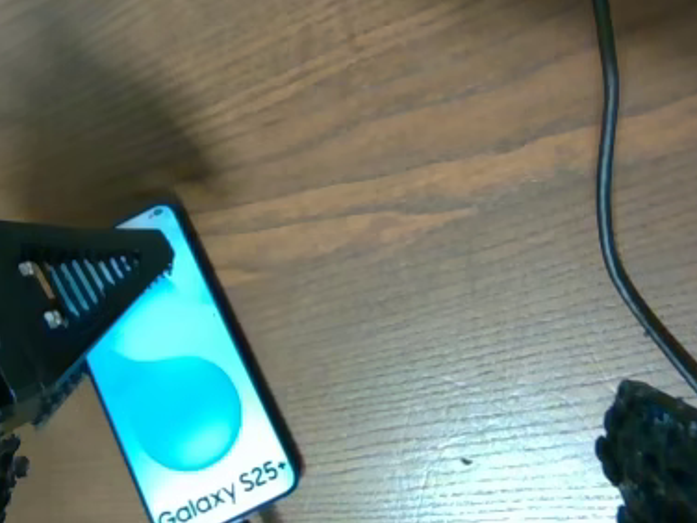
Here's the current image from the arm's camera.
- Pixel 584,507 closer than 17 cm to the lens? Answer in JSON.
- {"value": false}
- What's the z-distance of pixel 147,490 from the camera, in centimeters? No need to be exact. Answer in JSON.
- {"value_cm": 30}
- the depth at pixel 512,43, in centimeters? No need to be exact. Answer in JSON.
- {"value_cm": 25}
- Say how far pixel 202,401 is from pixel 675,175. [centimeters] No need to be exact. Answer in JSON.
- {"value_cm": 22}
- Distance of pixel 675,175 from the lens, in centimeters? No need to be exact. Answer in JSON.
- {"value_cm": 23}
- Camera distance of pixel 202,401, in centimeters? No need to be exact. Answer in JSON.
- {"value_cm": 29}
